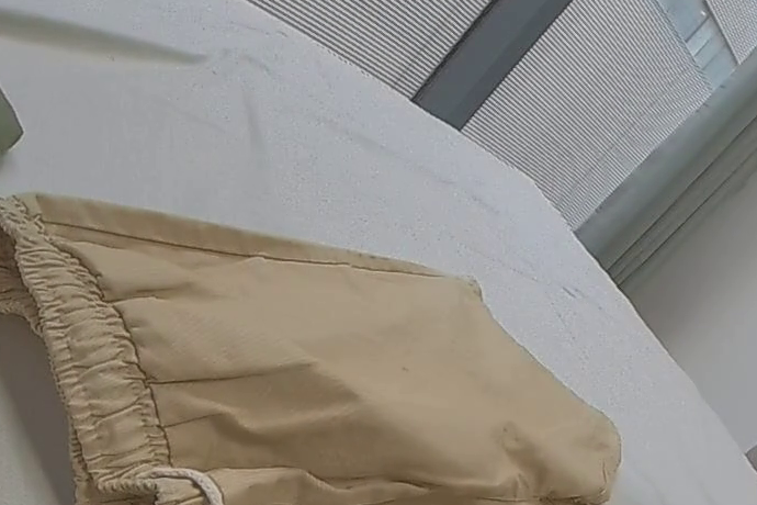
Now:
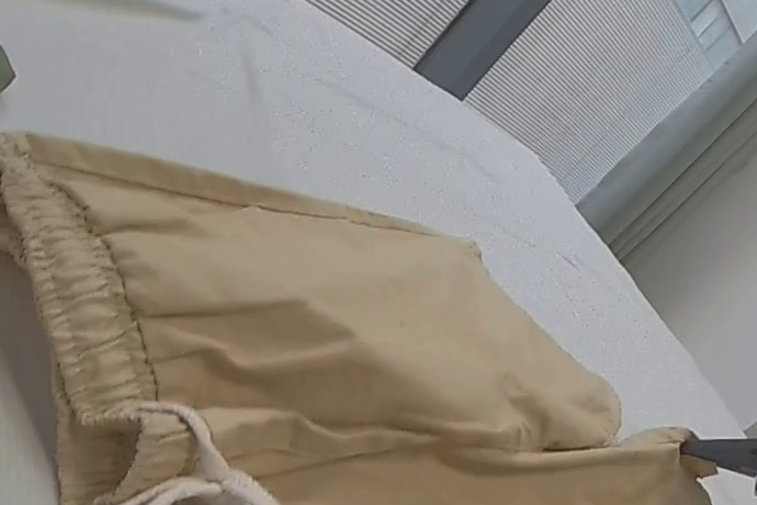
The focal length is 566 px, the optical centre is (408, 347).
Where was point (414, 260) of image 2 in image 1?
[415, 302]
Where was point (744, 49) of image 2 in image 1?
[740, 70]
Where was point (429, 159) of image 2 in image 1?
[429, 194]
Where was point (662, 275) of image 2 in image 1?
[662, 298]
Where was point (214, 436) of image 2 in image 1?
[225, 498]
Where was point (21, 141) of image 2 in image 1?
[32, 204]
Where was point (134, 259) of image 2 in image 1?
[146, 327]
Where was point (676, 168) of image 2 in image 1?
[674, 191]
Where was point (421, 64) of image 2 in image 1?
[420, 93]
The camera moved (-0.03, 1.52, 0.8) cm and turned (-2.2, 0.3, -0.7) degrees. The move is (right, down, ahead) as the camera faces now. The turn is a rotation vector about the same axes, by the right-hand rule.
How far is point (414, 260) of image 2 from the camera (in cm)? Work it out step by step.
Same point in image 1: (415, 302)
Lens distortion: small
With the camera's turn undone = (415, 302) rotated by (2.2, -0.3, 0.7) degrees = (413, 280)
Disparity in y = 280 − 260 = 20 px
Pixels from centre = 280 − 347 = -67 px
Depth = (focal length × move down − pixels from centre × move ahead) ÷ disparity = (566 × 1.52 − (-67) × 0.8) ÷ 20 = (860.32 − (-53.6)) ÷ 20 = 913.92 ÷ 20 = 45.7 cm
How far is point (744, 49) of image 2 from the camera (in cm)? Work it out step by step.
Same point in image 1: (740, 70)
Lens distortion: too large to triangulate
Estimated depth ≈ 151.1 cm
